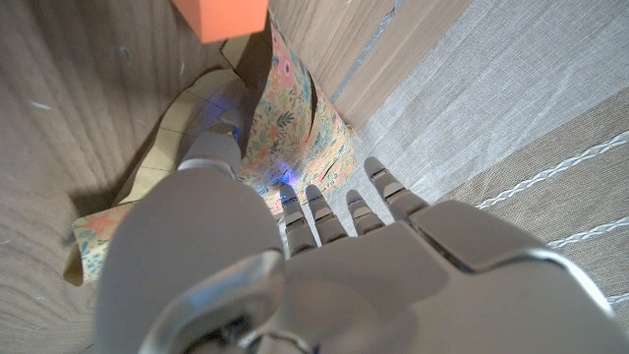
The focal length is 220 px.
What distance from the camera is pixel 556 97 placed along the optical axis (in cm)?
33.7

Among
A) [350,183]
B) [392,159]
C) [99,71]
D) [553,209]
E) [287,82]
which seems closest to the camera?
[99,71]

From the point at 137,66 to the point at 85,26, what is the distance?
0.067 ft

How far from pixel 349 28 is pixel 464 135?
14.47 inches

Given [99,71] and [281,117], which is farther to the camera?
[281,117]

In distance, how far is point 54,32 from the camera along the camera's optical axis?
0.070 metres

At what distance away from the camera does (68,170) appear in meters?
0.110

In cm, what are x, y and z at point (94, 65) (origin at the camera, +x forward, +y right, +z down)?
(8.4, -8.2, -4.1)

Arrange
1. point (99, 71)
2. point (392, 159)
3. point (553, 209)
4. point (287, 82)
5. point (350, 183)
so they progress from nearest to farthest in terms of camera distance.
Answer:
1. point (99, 71)
2. point (287, 82)
3. point (553, 209)
4. point (392, 159)
5. point (350, 183)

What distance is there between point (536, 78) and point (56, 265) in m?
0.609

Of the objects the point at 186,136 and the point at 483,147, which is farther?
the point at 483,147

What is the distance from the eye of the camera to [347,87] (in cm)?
28.1

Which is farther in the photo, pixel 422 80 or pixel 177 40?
pixel 422 80

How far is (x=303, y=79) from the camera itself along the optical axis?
0.142m

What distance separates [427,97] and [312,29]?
38.6cm

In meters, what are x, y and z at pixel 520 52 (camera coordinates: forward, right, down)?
(0.346, 0.332, -0.189)

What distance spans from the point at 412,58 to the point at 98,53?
425mm

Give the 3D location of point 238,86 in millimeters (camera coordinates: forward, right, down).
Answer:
(135, -44, -54)

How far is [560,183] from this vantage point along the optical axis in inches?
14.37

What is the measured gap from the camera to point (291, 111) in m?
0.133

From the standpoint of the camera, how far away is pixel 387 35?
0.806ft

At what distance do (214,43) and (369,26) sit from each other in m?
0.152

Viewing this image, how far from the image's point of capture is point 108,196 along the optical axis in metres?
0.143
